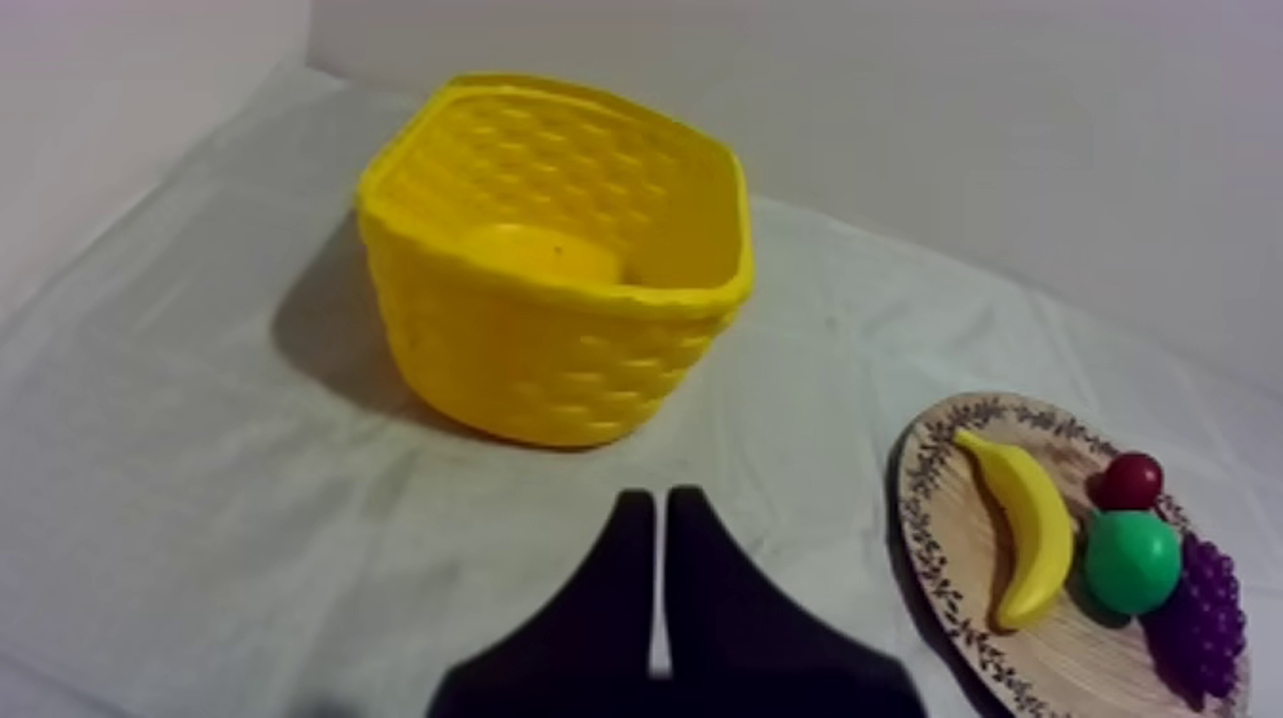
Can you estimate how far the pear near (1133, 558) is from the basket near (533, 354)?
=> approximately 14.7 in
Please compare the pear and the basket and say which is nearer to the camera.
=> the basket
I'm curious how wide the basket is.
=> approximately 7.0 in
